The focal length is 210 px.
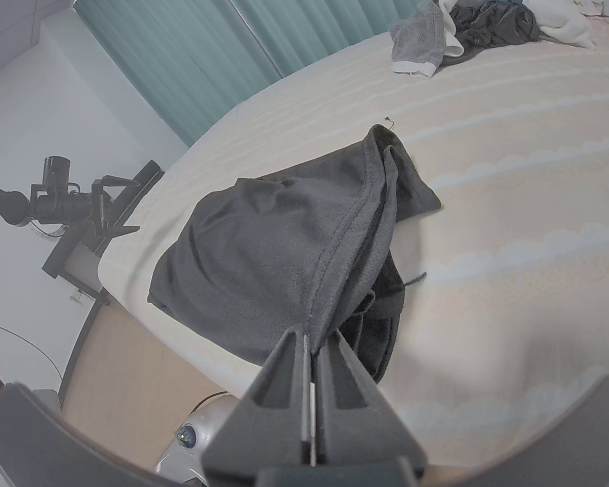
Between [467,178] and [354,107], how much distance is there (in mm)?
244

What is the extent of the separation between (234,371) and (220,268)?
8.6 centimetres

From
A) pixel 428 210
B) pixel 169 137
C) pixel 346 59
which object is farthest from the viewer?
pixel 169 137

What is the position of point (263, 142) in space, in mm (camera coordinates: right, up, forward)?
(-86, 207, 407)

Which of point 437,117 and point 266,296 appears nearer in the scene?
point 266,296

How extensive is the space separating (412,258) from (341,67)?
0.694 meters

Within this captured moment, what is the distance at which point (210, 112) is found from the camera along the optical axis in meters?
1.855

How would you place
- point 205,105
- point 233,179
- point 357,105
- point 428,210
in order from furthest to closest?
point 205,105 → point 233,179 → point 357,105 → point 428,210

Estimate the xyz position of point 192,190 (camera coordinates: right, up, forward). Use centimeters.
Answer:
(-28.0, 12.5, 48.0)

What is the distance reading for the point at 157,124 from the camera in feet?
6.428

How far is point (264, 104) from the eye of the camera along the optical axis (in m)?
0.716

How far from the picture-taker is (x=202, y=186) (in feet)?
1.484

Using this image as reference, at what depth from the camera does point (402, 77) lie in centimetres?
28.1

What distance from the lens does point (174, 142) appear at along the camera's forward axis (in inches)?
85.44

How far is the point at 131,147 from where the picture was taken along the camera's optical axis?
1.809 m

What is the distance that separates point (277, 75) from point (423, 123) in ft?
5.800

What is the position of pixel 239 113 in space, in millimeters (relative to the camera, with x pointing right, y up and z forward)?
(-338, 659, 941)

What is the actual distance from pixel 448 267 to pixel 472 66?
0.346 m

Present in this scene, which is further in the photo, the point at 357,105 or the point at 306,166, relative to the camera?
the point at 357,105

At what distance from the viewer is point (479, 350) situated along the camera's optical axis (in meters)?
0.079

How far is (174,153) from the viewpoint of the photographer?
2198mm

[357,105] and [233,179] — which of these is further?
[233,179]

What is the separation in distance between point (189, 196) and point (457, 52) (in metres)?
0.623
